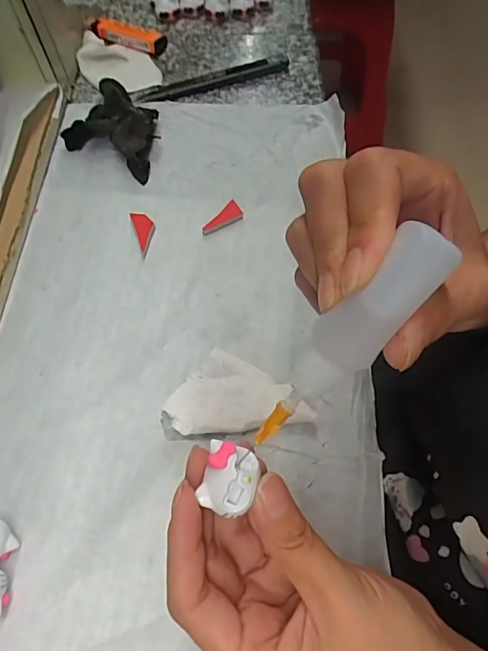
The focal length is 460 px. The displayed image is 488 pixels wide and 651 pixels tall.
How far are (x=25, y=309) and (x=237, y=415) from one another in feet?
0.537

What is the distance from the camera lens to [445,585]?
0.276 metres

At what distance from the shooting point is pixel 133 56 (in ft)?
1.456

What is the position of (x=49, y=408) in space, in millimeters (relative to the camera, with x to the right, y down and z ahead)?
(-118, 50, 278)

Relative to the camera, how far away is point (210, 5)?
18.64 inches

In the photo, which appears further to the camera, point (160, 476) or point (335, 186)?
point (160, 476)

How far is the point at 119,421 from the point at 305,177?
0.615ft

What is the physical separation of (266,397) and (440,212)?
0.488 feet

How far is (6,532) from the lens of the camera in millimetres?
237

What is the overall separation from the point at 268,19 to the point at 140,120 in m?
0.209

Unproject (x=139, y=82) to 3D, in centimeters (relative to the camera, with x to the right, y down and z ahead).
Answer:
(-10.1, -23.4, 44.1)

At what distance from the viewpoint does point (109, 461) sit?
262 mm

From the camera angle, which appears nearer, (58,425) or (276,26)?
(58,425)

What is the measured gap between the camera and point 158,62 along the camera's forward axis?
444mm

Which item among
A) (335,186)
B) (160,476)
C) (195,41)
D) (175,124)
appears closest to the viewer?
(335,186)

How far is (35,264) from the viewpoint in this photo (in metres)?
0.326

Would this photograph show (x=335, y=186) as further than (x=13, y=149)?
No

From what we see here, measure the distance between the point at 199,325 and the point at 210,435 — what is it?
0.245 feet

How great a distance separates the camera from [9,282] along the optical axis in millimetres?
316

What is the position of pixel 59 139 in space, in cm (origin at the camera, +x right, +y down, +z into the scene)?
(-15.5, -15.6, 38.4)

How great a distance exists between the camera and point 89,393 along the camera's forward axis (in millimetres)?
283

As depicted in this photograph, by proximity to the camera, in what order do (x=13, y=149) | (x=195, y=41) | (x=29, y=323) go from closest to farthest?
(x=29, y=323) < (x=13, y=149) < (x=195, y=41)

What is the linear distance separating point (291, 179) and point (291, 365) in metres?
0.160
